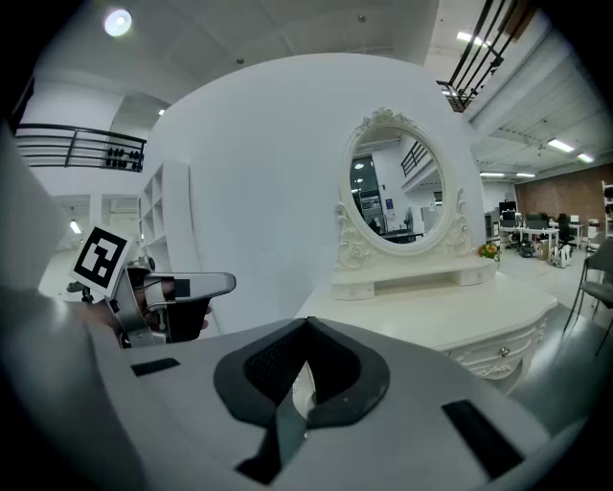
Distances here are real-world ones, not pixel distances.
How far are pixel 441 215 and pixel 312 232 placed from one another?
2.083ft

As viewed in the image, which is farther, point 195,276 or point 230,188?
point 230,188

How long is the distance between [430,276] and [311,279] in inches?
23.27

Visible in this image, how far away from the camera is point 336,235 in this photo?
707 millimetres

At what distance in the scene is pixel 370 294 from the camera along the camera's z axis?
0.545m

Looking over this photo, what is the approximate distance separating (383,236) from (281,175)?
0.619m

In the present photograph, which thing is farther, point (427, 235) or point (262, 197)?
point (262, 197)

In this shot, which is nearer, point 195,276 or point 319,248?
point 195,276

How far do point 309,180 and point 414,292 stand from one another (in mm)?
712

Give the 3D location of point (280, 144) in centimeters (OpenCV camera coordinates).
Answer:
(-15.7, -57.9, 73.3)

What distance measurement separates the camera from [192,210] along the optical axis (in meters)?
1.059

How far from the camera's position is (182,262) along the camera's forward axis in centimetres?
99.7

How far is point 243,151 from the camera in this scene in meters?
0.817

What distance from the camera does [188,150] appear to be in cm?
102.8

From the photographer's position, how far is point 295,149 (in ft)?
2.328

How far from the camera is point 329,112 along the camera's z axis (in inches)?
24.54

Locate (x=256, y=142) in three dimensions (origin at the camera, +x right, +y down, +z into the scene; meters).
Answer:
(-0.324, -0.647, 0.779)
